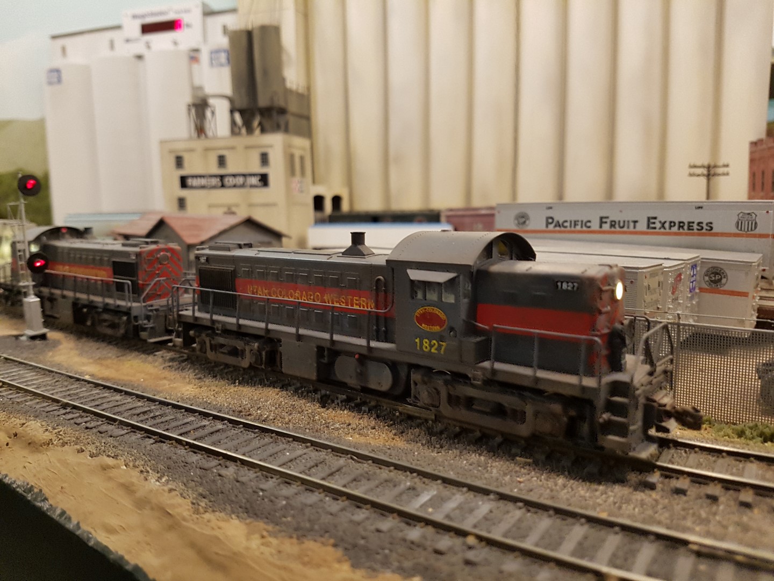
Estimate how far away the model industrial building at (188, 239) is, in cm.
49.4
